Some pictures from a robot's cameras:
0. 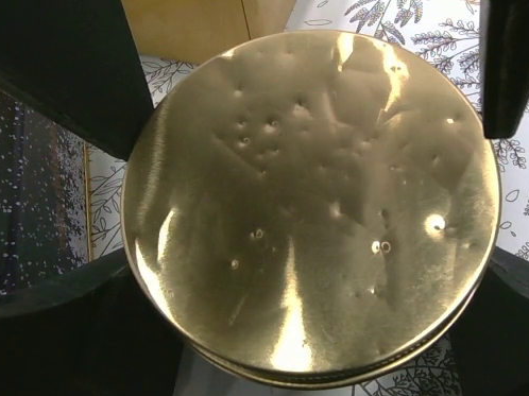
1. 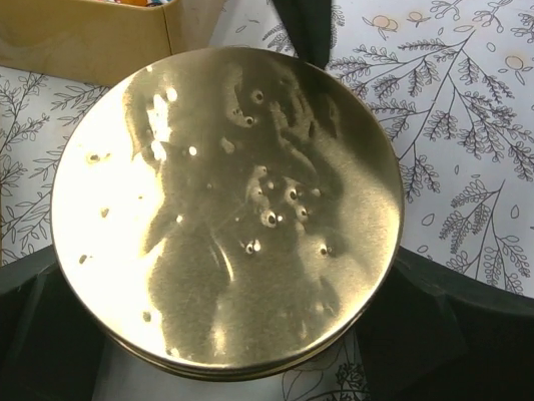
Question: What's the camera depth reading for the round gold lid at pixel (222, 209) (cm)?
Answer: It's 8.7 cm away.

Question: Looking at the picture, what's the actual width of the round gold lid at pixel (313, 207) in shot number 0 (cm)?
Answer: I'd put it at 7.9 cm.

